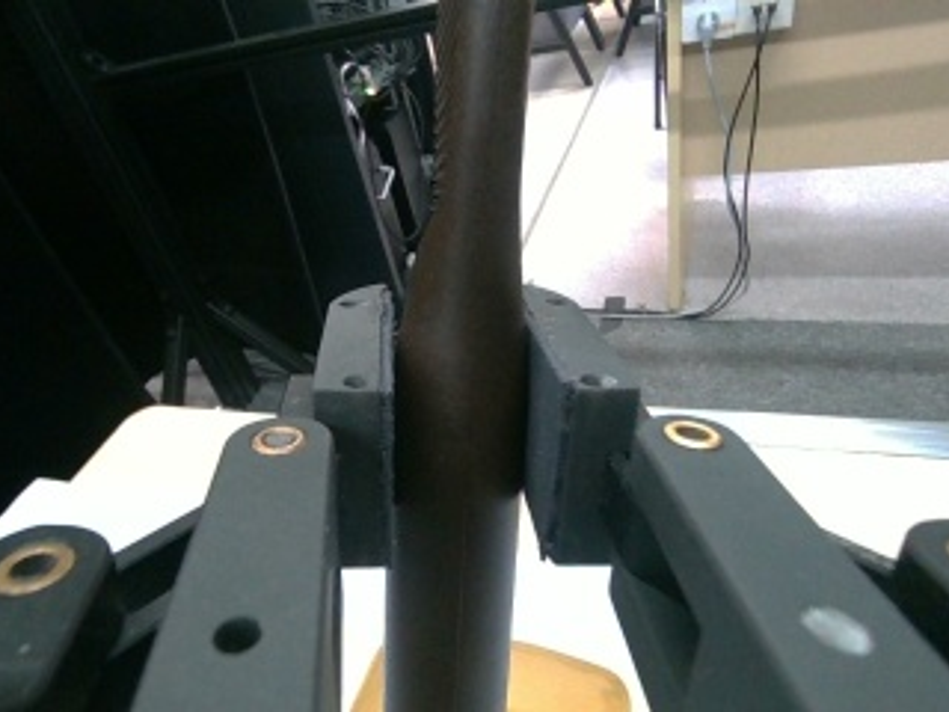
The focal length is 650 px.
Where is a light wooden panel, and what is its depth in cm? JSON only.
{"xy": [870, 75], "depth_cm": 105.7}
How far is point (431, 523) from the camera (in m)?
0.096
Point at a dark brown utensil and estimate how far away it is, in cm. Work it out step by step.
Location: (464, 369)
Edge pixels: (398, 353), (525, 358)
Apparent size = √((525 - 398)² + (358 - 353)²) = 127 px
True size ≈ 1.9 cm
Depth = focal length · true size / apparent size = 650 · 1.9 / 127 = 9.7 cm
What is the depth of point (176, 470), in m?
0.467
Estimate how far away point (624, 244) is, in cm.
175.9
